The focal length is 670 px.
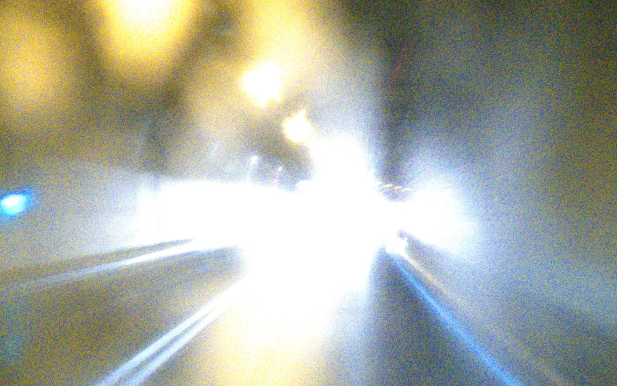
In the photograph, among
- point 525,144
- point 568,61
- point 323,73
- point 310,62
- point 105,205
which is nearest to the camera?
point 568,61

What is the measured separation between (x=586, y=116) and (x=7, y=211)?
11.7 metres

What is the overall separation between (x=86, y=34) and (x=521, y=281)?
32.4 feet

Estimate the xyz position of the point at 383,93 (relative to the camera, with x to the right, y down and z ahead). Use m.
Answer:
(2.46, -3.09, 21.97)

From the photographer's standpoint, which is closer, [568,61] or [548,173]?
[568,61]

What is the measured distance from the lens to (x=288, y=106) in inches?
967

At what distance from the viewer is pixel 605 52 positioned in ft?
26.5

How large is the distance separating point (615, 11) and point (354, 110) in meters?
18.5

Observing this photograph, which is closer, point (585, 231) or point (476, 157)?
point (585, 231)

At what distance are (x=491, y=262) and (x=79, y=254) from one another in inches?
419

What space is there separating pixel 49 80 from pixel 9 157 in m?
1.95

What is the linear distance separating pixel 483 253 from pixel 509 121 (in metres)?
3.34

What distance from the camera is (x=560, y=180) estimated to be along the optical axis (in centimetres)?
1003

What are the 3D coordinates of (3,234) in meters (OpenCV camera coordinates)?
(-6.34, 0.82, 14.40)

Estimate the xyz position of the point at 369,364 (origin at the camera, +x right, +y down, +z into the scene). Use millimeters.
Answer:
(615, 1649, 6783)

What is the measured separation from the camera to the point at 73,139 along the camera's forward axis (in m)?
17.9

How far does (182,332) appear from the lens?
27.5 ft

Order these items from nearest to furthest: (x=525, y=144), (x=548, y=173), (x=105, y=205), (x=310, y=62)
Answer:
(x=548, y=173) < (x=525, y=144) < (x=310, y=62) < (x=105, y=205)

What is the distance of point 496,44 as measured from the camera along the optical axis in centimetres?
1251

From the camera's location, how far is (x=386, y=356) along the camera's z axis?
7.27 m

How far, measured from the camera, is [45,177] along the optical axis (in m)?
16.7

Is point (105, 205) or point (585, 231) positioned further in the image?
point (105, 205)

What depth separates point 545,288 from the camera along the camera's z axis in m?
10.1
